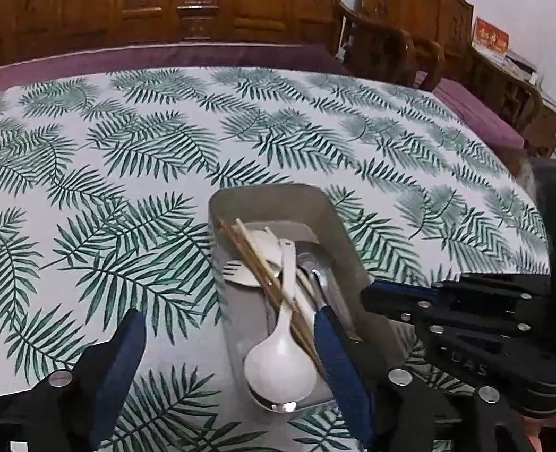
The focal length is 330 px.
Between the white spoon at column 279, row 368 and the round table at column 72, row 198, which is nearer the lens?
the white spoon
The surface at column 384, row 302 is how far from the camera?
0.197 m
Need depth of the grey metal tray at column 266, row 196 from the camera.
0.334 m
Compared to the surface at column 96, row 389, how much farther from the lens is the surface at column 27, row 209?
0.239 m
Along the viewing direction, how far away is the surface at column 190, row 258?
0.313 m
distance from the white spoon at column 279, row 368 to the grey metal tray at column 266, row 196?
0.173 m
